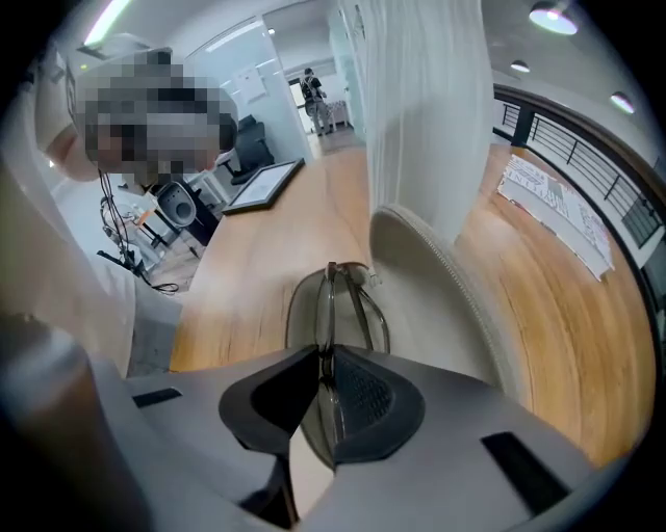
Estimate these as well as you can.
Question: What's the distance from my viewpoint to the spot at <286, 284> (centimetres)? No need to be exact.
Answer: Around 23 centimetres.

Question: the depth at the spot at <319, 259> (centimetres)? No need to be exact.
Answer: Around 23 centimetres.

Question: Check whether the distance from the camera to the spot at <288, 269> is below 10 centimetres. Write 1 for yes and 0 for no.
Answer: 0

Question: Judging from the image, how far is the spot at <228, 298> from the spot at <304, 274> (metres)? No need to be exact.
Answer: Around 0.14 metres.

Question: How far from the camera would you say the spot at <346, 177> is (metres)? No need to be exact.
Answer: Around 0.35 metres.

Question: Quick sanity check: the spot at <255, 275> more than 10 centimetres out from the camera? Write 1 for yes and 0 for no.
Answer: 1

